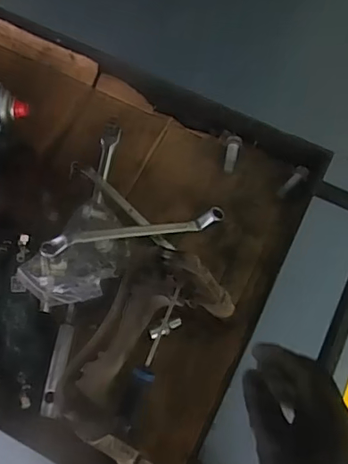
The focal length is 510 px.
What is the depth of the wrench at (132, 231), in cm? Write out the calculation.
Edge pixels: (39, 249), (224, 215)
Physical span across the line of sight: about 21.3 cm
Span in the image = sqrt((224 - 39)^2 + (249 - 215)^2) = 188 px
Distance = focal length * physical span / span in the image = 510 * 21.3 / 188 = 57.8 cm
